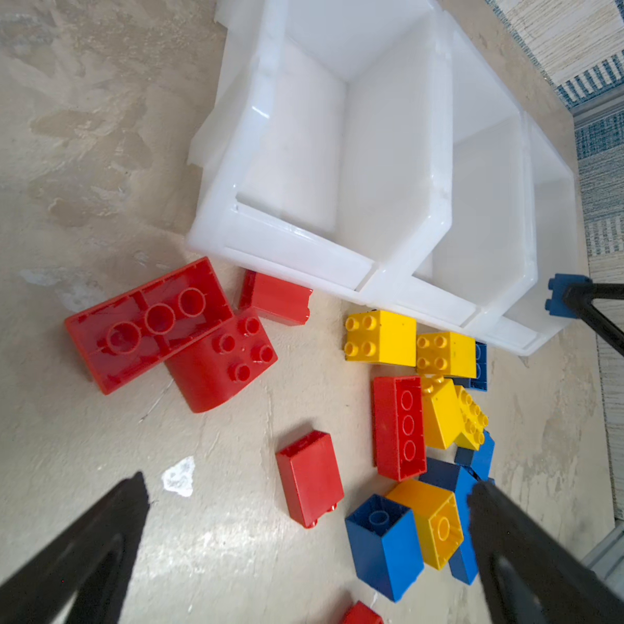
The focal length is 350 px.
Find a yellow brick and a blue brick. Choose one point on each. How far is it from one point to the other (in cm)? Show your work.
Yellow brick: pixel (379, 332), depth ≈ 22.4 cm
Blue brick: pixel (383, 536), depth ≈ 20.7 cm
Difference in the image plane ≈ 11.2 cm
Depth difference = 22.4 - 20.7 = 1.7 cm
Distance = √(difference in the image plane² + depth difference²) = √(11.2² + 1.7²) = 11.3 cm
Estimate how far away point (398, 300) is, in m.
0.225
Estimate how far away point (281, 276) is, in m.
0.182
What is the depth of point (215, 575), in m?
0.173
